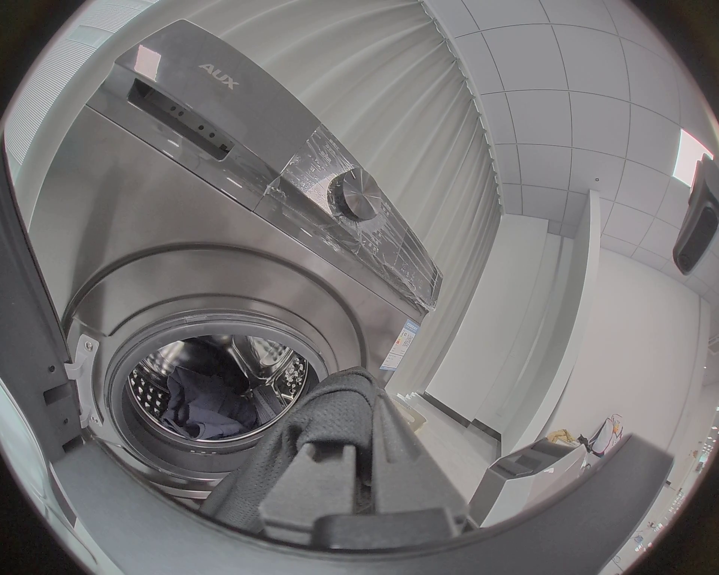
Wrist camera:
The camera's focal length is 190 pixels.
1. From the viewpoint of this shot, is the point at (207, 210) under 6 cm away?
No
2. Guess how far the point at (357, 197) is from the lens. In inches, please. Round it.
The depth is 8 in.
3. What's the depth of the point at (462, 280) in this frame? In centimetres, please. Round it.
Roughly 190 cm.
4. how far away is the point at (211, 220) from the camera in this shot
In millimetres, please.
Around 134 mm.
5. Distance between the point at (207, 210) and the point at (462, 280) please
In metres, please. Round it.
Close to 2.15 m.
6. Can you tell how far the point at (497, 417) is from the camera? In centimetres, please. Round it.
About 174 cm from the camera.
